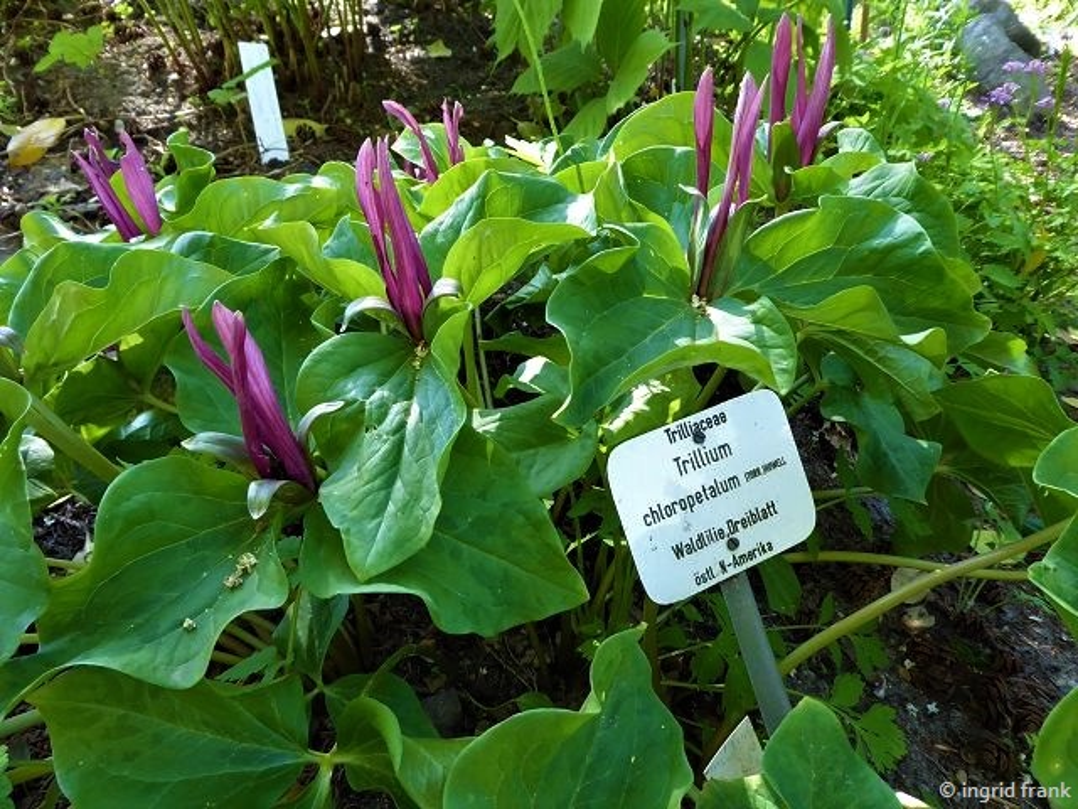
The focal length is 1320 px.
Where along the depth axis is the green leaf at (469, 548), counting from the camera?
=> 56.3 cm
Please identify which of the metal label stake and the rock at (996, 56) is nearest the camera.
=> the metal label stake
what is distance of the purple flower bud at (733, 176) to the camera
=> 59.1 cm
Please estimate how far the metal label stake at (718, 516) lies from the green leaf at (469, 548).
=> 11.8 cm
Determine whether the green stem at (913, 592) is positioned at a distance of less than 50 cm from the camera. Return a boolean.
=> false
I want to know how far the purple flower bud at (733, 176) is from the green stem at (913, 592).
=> 22.7 cm
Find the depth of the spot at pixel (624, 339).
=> 58.5 cm
